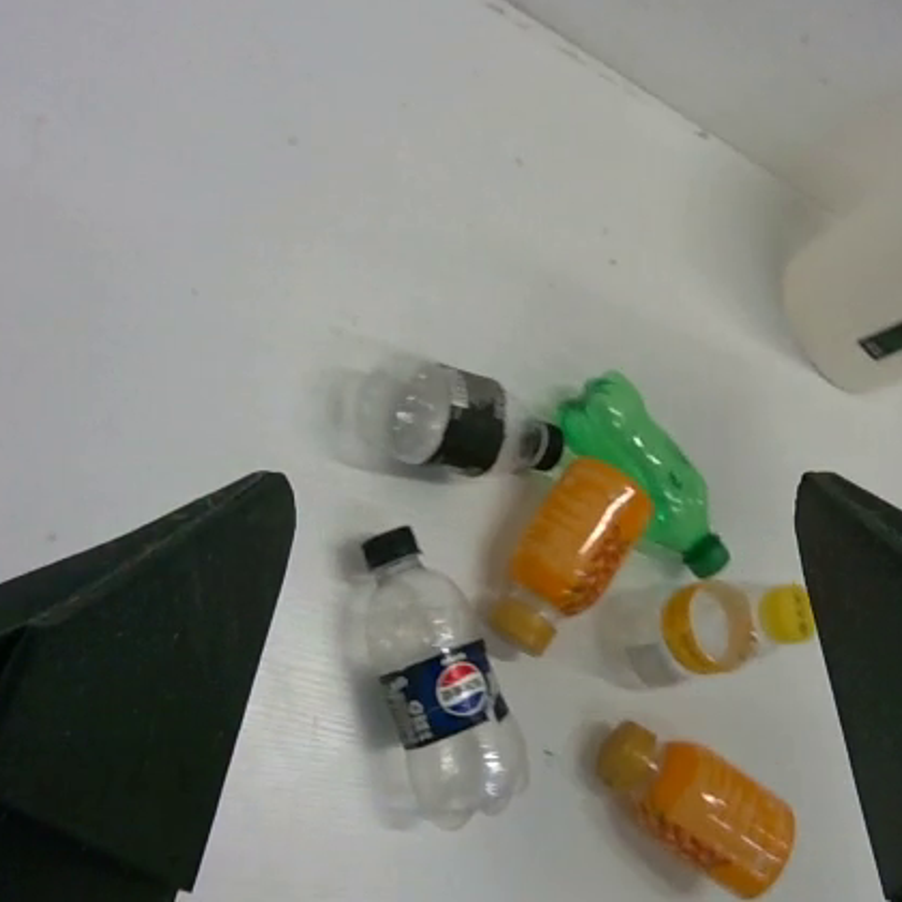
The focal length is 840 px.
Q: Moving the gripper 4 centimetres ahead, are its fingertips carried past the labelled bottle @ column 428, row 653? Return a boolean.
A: False
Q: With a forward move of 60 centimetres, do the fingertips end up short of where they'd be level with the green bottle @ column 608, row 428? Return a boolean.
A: False
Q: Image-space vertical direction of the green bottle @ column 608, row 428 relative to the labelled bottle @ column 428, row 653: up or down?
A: Up.
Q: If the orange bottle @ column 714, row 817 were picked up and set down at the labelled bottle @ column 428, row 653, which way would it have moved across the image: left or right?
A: Left.
